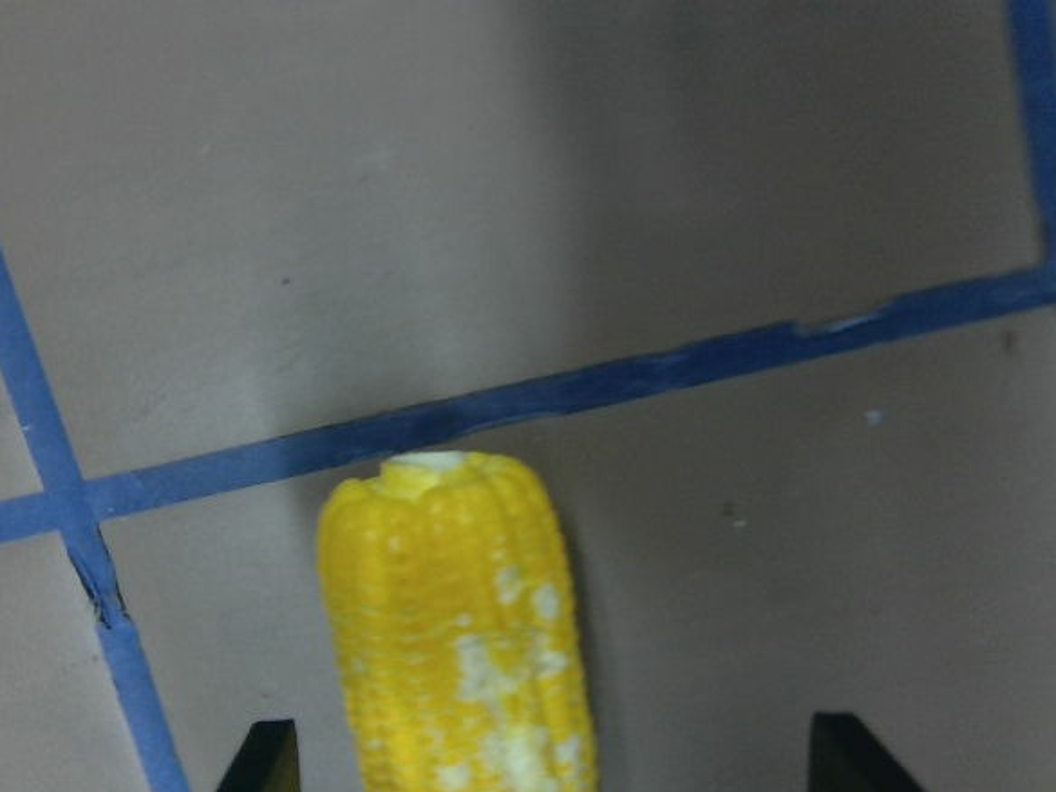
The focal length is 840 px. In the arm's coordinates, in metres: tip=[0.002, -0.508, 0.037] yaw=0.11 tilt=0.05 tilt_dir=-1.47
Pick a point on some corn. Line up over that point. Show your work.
Corn: pixel (443, 565)
Spot straight below the gripper: (545, 722)
Offset right in the image ≈ -0.020 m
Offset up in the image ≈ 0.032 m
Image right, in the arm's axes = (cos(yaw), sin(yaw)) = (cos(0.11), sin(0.11)) = (0.994, 0.110)
Image up, in the arm's axes = (-sin(yaw), cos(yaw)) = (-0.110, 0.994)
Move = offset right · image right + offset up · image up = -0.020 · (0.994, 0.110) + 0.032 · (-0.110, 0.994) = (-0.023, 0.030) m
New position = tip + move = (0.002, -0.508) + (-0.023, 0.030) = (-0.021, -0.478) m
Distance to move = √((-0.023)² + 0.030²) = 0.038 m
Lined up already (within 0.02 m)? 0.038 ≥ 0.02, so no
